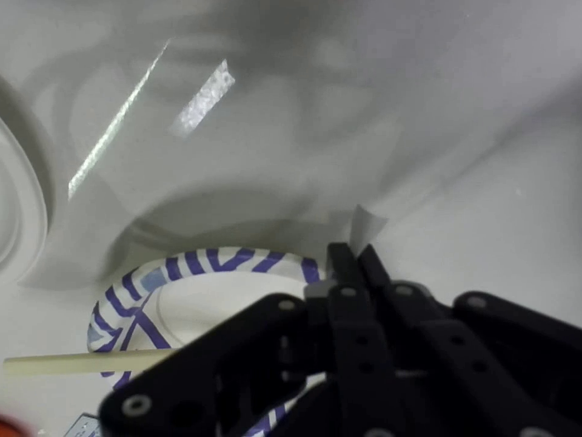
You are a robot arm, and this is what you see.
The real-world distance between the purple-patterned paper bowl @ (191, 262) and the spot at (552, 414) is approximately 5 inches.
The real-world distance between the spot at (31, 126) and the spot at (454, 17) is approximately 6 inches.
The real-world distance between the spot at (473, 22) and the white plate @ (30, 207) is approximately 7 inches.
The real-world distance between the spot at (321, 254) and the spot at (31, 366) is approximately 6 inches.
The white plate @ (30, 207) appears at a camera distance of 7 inches.
